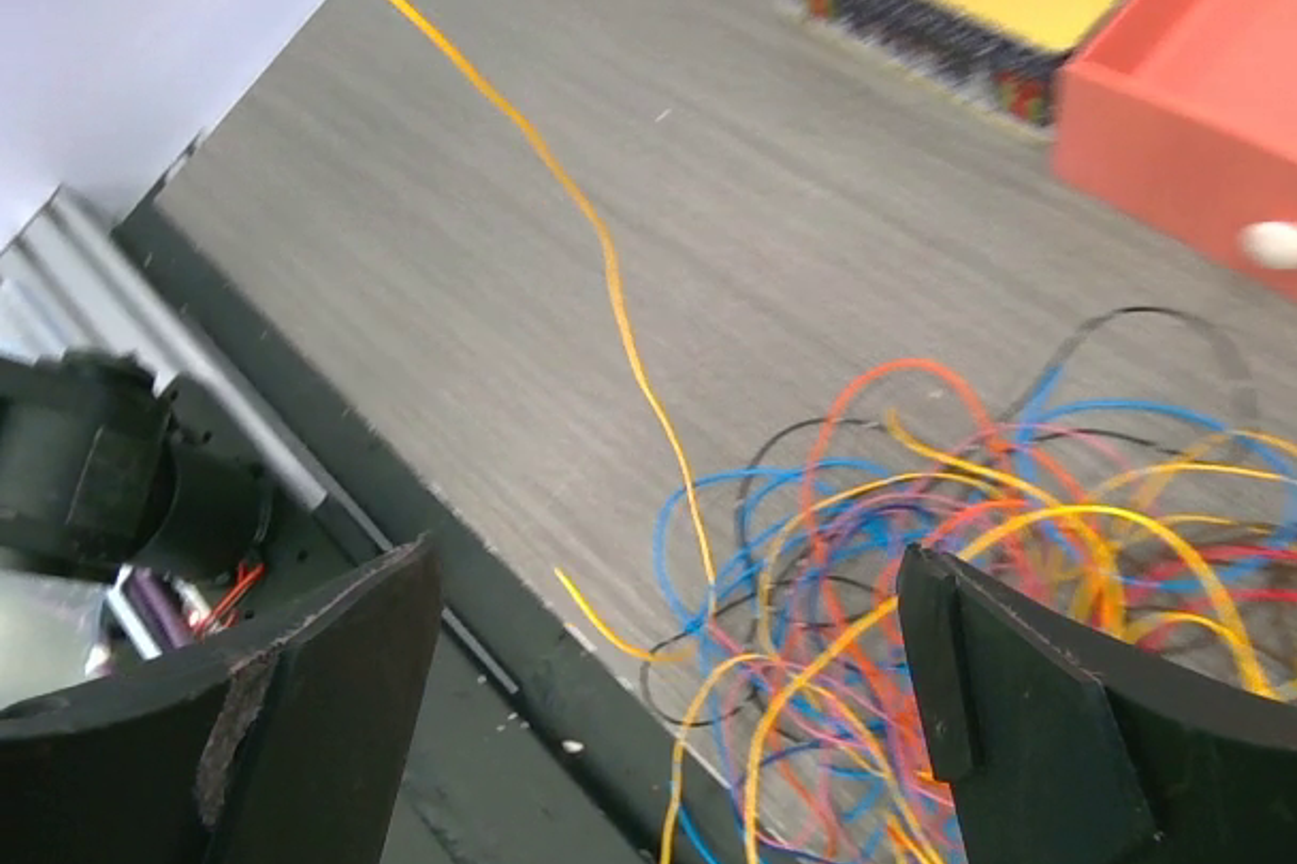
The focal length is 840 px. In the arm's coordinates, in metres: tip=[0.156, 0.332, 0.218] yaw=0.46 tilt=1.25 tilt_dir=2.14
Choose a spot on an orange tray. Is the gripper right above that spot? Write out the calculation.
Orange tray: pixel (1178, 133)
Spot straight below the gripper: (837, 684)
Error right in the picture ≈ 0.136 m
Error up in the picture ≈ 0.171 m
Picture right, in the arm's axes = (cos(yaw), sin(yaw)) = (cos(0.46), sin(0.46)) = (0.896, 0.444)
Picture up, in the arm's axes = (-sin(yaw), cos(yaw)) = (-0.444, 0.896)
Move = error right × picture right + error up × picture up = 0.136 × (0.896, 0.444) + 0.171 × (-0.444, 0.896) = (0.046, 0.214) m
New position = tip + move = (0.156, 0.332) + (0.046, 0.214) = (0.202, 0.546) m
Distance to move = √(0.046² + 0.214²) = 0.219 m
Lined up (within 0.02 m)? 0.219 ≥ 0.02, so no
